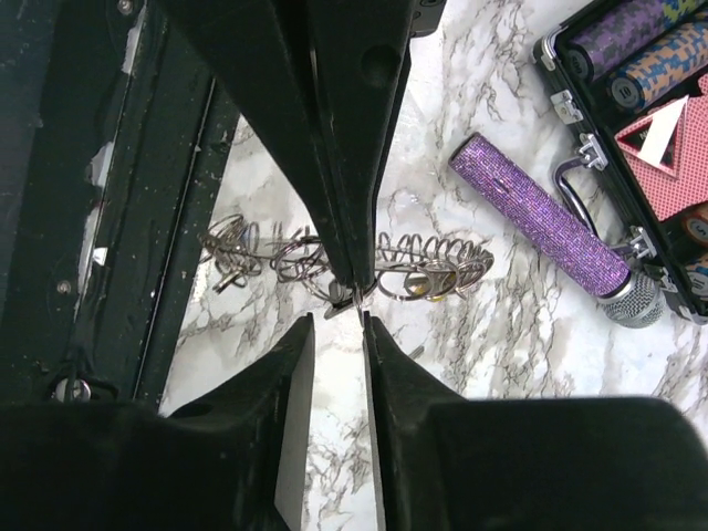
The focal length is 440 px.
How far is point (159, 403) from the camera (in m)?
0.409
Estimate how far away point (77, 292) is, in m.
0.381
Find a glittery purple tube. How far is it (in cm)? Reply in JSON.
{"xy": [502, 183], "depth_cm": 35.8}
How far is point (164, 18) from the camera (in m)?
0.350
